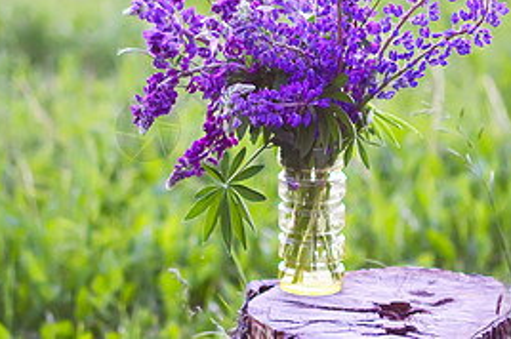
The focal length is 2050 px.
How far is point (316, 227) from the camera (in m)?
2.29
